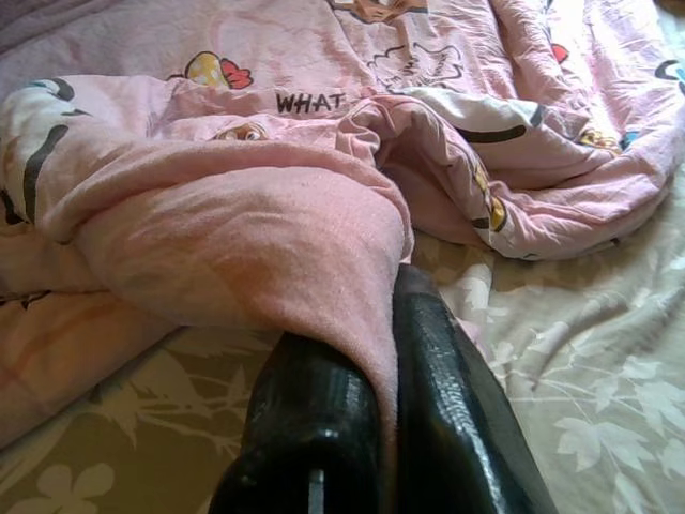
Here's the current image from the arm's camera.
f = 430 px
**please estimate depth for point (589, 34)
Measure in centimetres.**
61.7 cm

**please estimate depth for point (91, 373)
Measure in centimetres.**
29.7 cm

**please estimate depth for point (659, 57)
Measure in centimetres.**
55.6 cm

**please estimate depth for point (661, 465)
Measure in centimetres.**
31.6 cm

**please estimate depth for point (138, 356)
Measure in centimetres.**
32.2 cm

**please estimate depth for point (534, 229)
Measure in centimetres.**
38.9 cm

